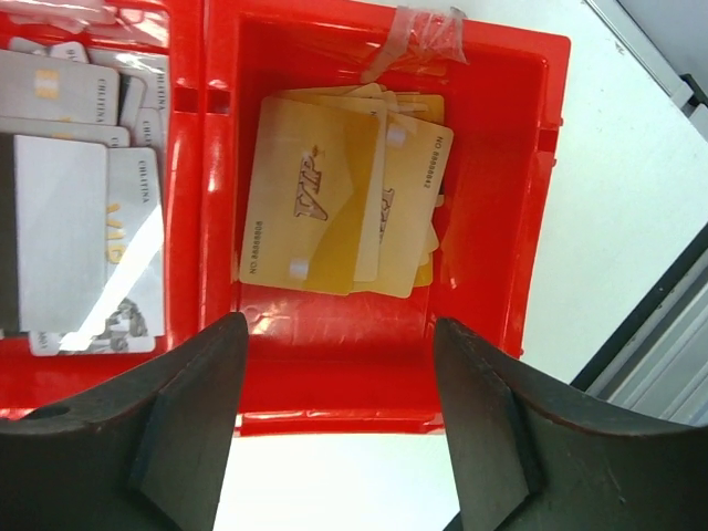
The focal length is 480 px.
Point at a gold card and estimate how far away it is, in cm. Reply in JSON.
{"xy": [314, 148], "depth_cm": 21.9}
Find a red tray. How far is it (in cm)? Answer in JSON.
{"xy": [340, 365], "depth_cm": 24.8}
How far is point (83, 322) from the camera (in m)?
0.22
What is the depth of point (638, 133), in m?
0.26
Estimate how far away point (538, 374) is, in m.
0.10
